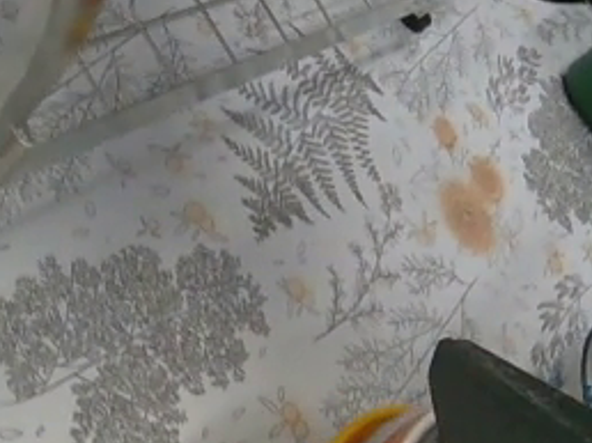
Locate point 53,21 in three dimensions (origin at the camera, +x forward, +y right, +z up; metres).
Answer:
(0.210, -0.057, 0.047)

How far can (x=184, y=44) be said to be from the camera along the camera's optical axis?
1.433ft

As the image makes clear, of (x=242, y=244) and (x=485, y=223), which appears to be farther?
(x=485, y=223)

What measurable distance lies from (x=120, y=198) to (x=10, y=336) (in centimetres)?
8.3

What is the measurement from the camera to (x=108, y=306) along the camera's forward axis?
0.344 m

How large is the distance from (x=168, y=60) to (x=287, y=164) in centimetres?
7.7

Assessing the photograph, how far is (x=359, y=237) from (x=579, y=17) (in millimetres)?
390

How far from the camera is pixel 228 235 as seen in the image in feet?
1.318

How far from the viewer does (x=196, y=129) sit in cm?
41.7

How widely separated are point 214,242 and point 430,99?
0.217 meters

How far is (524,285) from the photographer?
0.537m

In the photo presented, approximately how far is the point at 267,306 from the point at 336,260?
0.186 feet

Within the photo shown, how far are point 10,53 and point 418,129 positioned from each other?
1.130 ft

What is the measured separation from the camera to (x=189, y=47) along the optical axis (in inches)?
17.25

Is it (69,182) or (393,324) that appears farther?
(393,324)

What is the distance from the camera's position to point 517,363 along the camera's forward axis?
50.2 cm

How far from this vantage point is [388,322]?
0.447 meters

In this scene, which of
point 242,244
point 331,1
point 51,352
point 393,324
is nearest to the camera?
point 51,352

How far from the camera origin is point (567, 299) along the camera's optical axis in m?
0.562

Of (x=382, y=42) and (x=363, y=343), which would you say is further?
(x=382, y=42)

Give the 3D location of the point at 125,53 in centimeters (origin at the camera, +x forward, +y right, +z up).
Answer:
(40.7, -7.8, 7.6)

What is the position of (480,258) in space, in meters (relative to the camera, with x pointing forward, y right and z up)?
(0.520, 0.102, -0.021)

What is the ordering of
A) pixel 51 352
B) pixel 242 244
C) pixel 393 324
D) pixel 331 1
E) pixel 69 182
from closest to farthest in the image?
pixel 51 352 < pixel 69 182 < pixel 242 244 < pixel 393 324 < pixel 331 1
